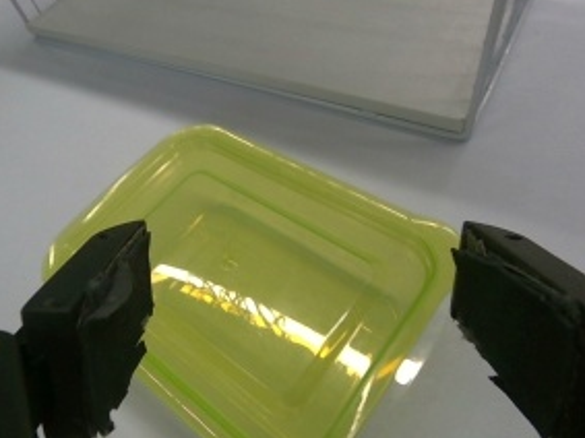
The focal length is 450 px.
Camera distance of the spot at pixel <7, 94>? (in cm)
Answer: 35.9 cm.
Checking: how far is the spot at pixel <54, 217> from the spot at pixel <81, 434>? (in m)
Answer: 0.240 m.
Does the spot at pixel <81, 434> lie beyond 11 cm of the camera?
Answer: No.
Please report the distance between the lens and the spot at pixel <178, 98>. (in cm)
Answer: 32.7 cm.
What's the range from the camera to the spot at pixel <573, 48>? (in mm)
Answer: 293 mm.
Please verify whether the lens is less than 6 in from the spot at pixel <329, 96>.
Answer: No.
